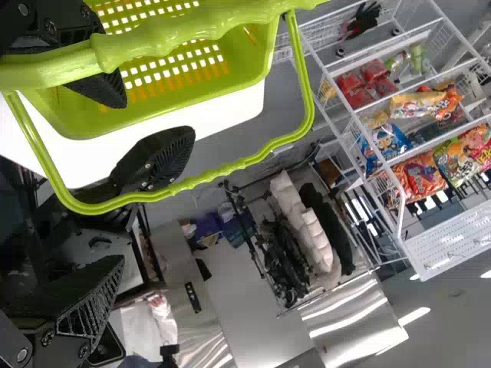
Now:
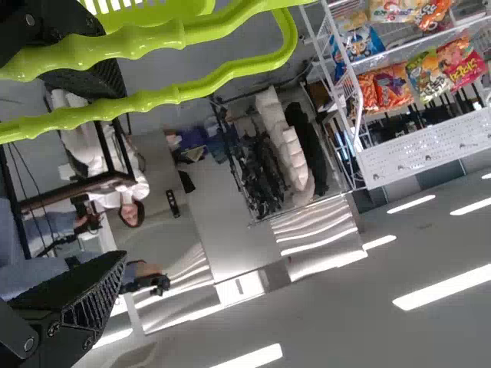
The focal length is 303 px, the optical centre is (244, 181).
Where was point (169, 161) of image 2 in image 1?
[186, 251]
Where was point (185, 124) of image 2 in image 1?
[199, 212]
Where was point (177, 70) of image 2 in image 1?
[196, 166]
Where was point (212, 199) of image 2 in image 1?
[230, 286]
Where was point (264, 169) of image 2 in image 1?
[287, 253]
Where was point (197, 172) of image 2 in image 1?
[212, 258]
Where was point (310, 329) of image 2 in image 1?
out of view
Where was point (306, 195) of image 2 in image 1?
[333, 276]
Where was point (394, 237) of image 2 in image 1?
[428, 309]
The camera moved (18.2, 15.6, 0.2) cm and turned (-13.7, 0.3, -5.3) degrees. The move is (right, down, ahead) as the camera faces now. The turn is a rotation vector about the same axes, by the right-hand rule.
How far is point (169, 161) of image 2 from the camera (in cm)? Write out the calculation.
Same point in image 1: (186, 251)
Lens distortion: small
Without the rotation = (186, 251) rotated by (13.7, -0.3, 5.3) degrees = (183, 172)
Disparity in x = 183 - 169 = 14 px
Pixels from centre = 183 - 244 = -61 px
Depth = (focal length · move right - pixels from centre · move ahead) / disparity = (303 · 18.2 - (-61) · 0.2) / 14 = (5514.6 - (-12.2)) / 14 = 5526.8 / 14 = 394.8 cm
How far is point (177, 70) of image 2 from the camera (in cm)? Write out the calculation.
Same point in image 1: (196, 166)
Lens distortion: small
Without the rotation = (196, 166) rotated by (13.7, -0.3, 5.3) degrees = (197, 86)
Disparity in x = 197 - 177 = 20 px
Pixels from centre = 197 - 244 = -47 px
Depth = (focal length · move right - pixels from centre · move ahead) / disparity = (303 · 18.2 - (-47) · 0.2) / 20 = (5514.6 - (-9.4)) / 20 = 5524 / 20 = 276.2 cm
